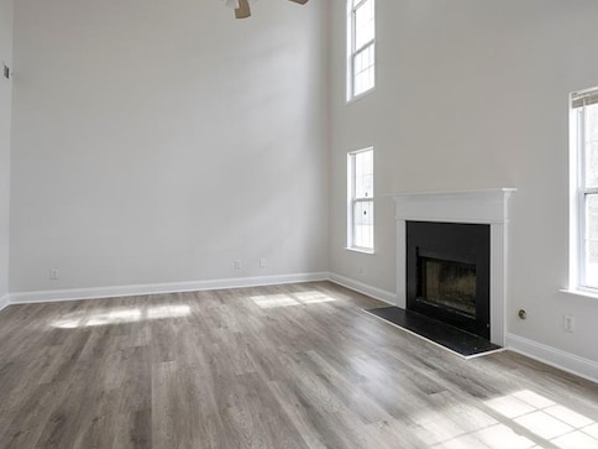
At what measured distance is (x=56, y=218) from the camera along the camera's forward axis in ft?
16.8

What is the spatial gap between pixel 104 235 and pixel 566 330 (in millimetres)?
5344

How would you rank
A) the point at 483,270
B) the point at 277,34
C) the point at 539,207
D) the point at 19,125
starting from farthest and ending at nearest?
the point at 277,34, the point at 19,125, the point at 483,270, the point at 539,207

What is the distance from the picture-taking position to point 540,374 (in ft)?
8.69

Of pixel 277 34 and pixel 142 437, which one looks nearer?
pixel 142 437

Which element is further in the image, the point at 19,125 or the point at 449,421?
the point at 19,125

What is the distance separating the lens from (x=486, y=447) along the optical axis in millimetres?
1851

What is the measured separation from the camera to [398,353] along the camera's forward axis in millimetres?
3104

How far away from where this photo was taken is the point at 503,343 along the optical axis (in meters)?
3.15

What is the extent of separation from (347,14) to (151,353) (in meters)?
5.38

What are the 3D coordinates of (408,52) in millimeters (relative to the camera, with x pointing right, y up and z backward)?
(1300, 2032, -4337)

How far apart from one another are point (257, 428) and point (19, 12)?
5785mm

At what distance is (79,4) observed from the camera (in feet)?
16.8

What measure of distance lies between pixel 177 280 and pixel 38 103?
2.93m

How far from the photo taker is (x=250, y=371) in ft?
9.29

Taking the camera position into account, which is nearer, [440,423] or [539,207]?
[440,423]

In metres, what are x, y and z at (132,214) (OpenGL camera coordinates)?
(-2.31, 0.15, -5.41)

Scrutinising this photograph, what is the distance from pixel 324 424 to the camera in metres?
2.09

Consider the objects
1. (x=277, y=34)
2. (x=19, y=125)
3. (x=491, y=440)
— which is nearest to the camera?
(x=491, y=440)

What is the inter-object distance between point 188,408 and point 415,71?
3969 mm

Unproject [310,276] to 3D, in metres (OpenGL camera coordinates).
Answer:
(0.21, -0.85, -6.29)

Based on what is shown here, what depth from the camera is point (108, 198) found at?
532 cm

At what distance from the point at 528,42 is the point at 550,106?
0.59m
